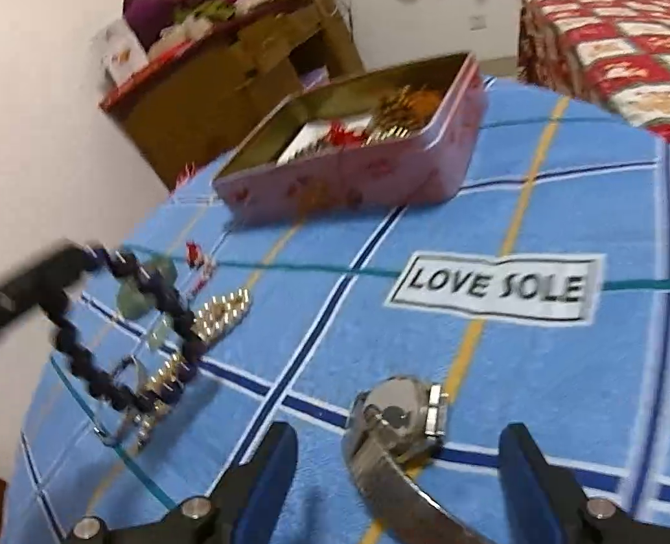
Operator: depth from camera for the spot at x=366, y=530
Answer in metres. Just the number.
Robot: 0.115
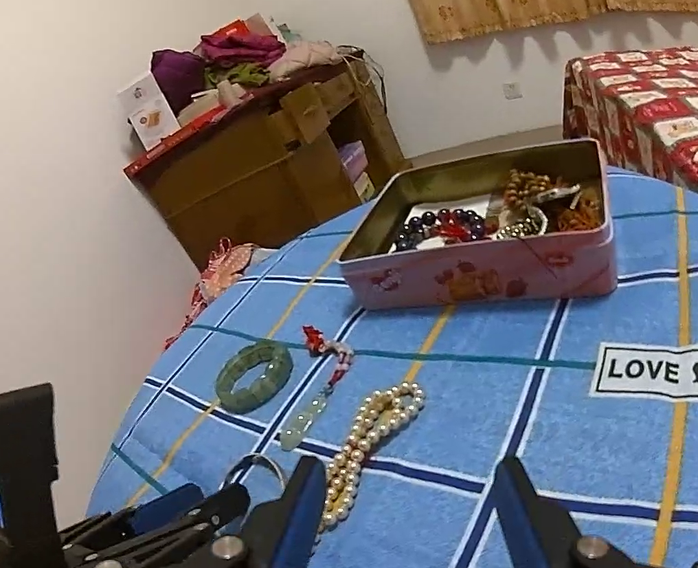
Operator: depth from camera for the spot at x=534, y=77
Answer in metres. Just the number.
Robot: 1.831
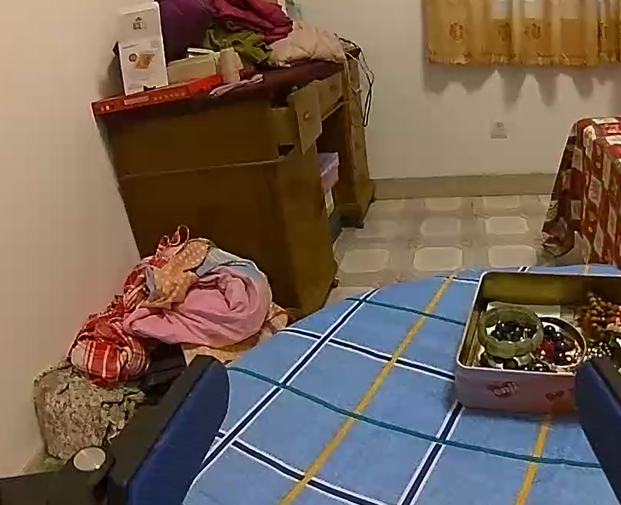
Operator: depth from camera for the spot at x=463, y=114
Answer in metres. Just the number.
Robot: 2.149
